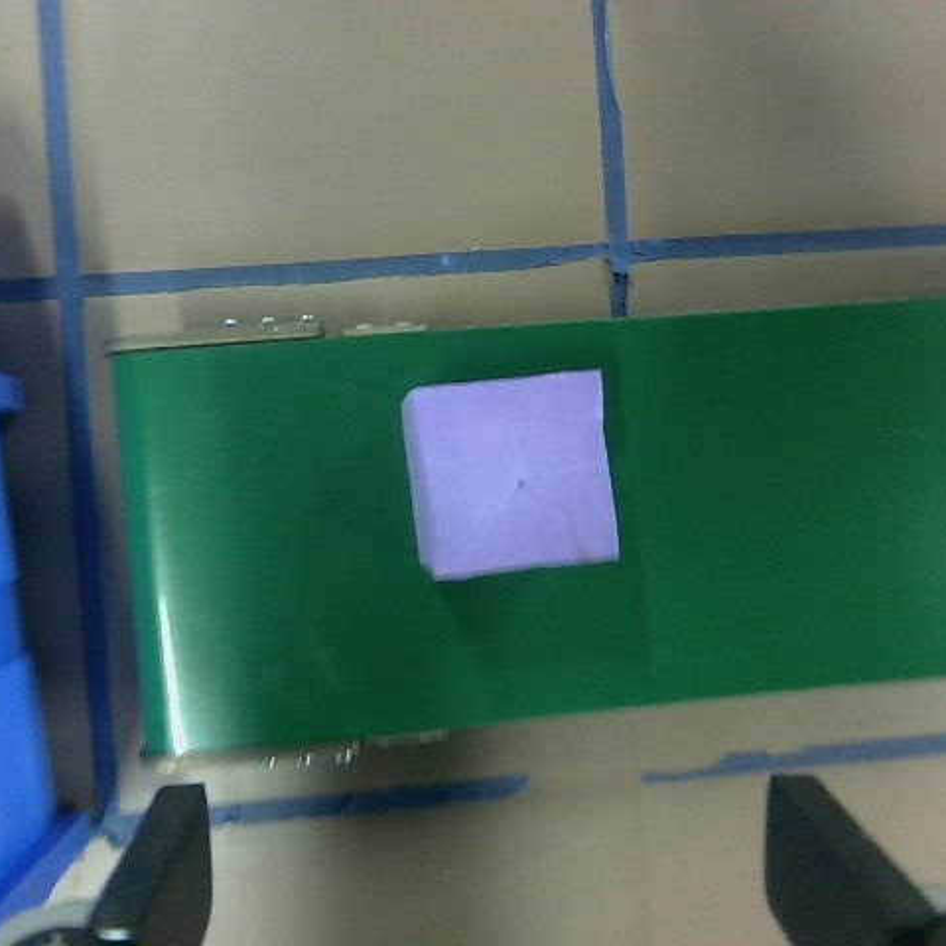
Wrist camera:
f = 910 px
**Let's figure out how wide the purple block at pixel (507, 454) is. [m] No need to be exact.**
Something like 0.07 metres.

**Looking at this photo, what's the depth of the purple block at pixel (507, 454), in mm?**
317 millimetres, roughly.

